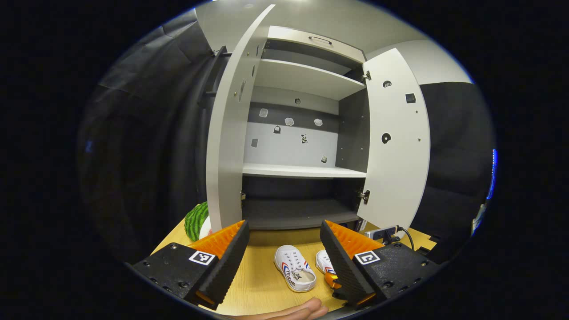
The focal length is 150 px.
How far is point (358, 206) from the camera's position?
471 millimetres

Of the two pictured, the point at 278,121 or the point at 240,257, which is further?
the point at 278,121

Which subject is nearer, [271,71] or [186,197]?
[271,71]

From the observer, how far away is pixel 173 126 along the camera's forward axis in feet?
1.847

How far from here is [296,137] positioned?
2.201 ft

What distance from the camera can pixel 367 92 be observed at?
456mm

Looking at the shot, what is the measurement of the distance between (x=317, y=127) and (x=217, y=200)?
64.5cm

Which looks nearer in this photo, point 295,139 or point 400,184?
point 400,184

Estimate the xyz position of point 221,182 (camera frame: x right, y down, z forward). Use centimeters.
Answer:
(-6.9, 2.8, 14.4)

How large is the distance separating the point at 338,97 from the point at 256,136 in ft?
1.595

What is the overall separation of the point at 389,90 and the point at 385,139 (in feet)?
0.673

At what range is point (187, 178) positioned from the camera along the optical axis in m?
0.701

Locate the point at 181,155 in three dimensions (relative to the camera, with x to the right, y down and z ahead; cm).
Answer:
(-58.4, -3.6, 64.9)

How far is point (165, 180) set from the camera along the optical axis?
0.527m

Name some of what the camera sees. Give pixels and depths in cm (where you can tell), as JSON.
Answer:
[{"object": "cabinet", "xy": [306, 173], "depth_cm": 40.8}, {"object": "table", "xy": [262, 289]}]

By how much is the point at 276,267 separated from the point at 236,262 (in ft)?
1.122

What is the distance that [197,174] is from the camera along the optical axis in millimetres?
797

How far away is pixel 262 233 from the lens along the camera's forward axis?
48.5cm
